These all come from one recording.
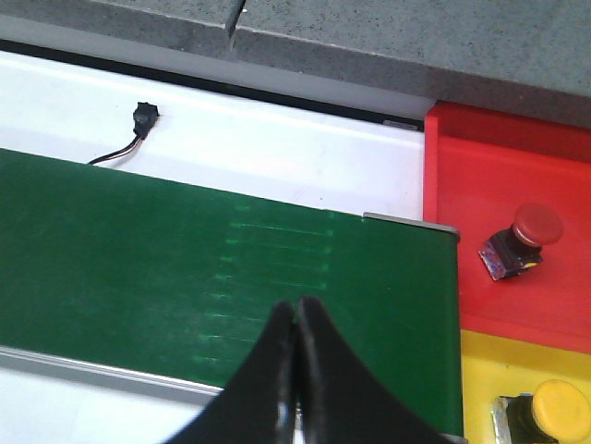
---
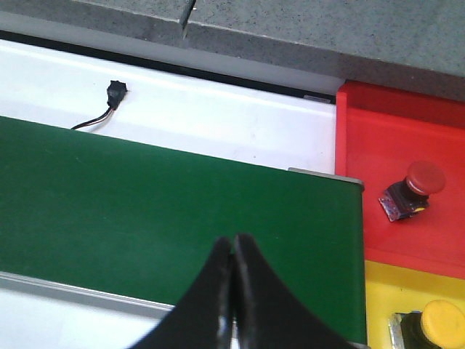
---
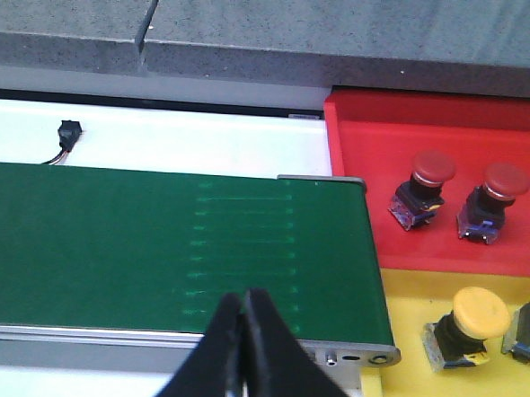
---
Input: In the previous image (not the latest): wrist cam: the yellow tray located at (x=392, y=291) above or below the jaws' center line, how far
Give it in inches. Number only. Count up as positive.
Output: -7
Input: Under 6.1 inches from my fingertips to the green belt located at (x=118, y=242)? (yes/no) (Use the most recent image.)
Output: No
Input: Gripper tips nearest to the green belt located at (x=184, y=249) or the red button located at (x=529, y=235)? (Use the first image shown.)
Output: green belt
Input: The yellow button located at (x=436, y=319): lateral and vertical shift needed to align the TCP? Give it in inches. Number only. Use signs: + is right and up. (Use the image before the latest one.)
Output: [+6, -6]
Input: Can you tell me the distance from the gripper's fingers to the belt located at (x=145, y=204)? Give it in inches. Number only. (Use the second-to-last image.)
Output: 9
